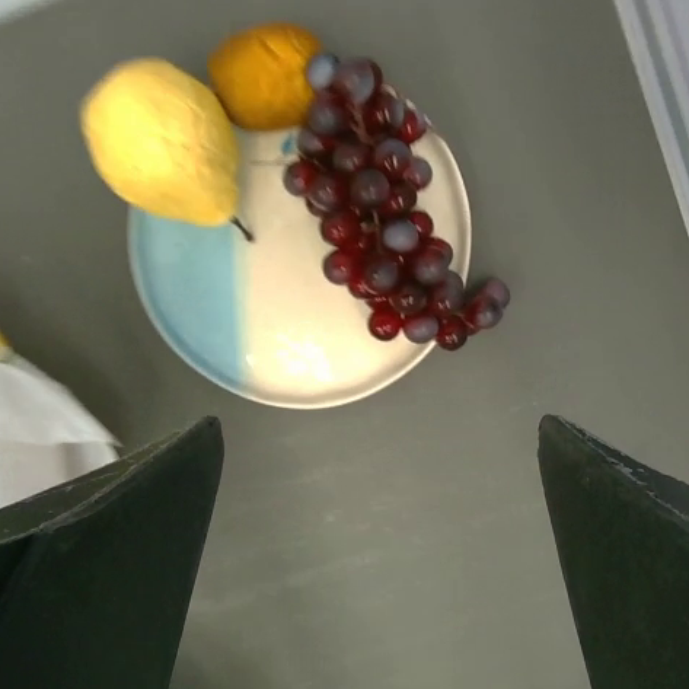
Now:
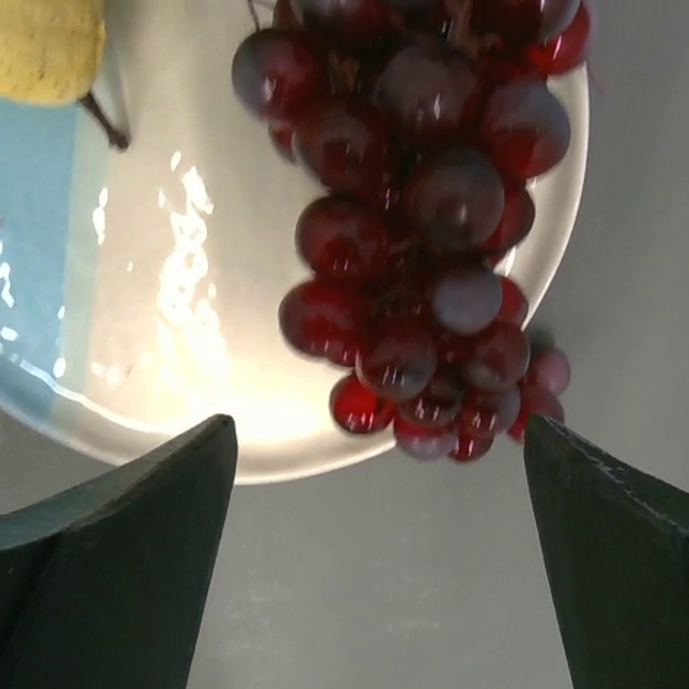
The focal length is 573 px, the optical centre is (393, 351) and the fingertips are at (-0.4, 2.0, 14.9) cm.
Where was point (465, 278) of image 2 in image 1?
[394, 223]
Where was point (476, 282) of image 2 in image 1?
[400, 222]
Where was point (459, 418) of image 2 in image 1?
[430, 308]
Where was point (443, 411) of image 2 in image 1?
[415, 301]
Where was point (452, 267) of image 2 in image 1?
[387, 220]
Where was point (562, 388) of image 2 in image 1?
[506, 299]
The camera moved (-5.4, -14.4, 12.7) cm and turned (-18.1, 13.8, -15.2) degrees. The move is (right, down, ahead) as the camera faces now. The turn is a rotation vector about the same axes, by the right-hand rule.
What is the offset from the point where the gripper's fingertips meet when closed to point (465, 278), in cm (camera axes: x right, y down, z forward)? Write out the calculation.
Same point in image 1: (394, 223)
Lens distortion: small
Corrected for the turn = (394, 223) rotated by (18.1, -13.8, 15.2) degrees = (311, -8)
Disparity in y = -8 - 278 = -286 px
Pixels from centre = -8 - 351 = -359 px
Depth = (focal length * move down - pixels from centre * move ahead) / disparity = (573 * (-14.4) - (-359) * 12.7) / (-286) = (-8251.2 - (-4559.3)) / (-286) = -3691.9 / (-286) = 12.9 cm
Right of the camera = (x - centre x) * depth / focal length = (465 - 393) * 12.9 / 573 = 1.6 cm
Down from the camera = (y - centre y) * depth / focal length = (278 - 351) * 12.9 / 573 = -1.6 cm
Offset = (right, down, depth) - fingertips = (1.6, -1.6, 12.9) - (-0.4, 2.0, 14.9) = (2.0, -3.6, -2.0) cm
Is that point where the fingertips would close? no
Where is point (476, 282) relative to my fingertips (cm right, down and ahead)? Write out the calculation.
Same point in image 1: (400, 222)
Lens distortion: small
Corrected for the turn = (400, 222) rotated by (18.1, -13.8, 15.2) degrees = (318, -6)
Disparity in y = -6 - 282 = -288 px
Pixels from centre = -6 - 351 = -357 px
Depth = (focal length * move down - pixels from centre * move ahead) / disparity = (573 * (-14.4) - (-357) * 12.7) / (-288) = (-8251.2 - (-4533.9)) / (-288) = -3717.3 / (-288) = 12.9 cm
Right of the camera = (x - centre x) * depth / focal length = (476 - 393) * 12.9 / 573 = 1.9 cm
Down from the camera = (y - centre y) * depth / focal length = (282 - 351) * 12.9 / 573 = -1.6 cm
Offset = (right, down, depth) - fingertips = (1.9, -1.6, 12.9) - (-0.4, 2.0, 14.9) = (2.3, -3.6, -2.0) cm
Is that point where the fingertips would close? no
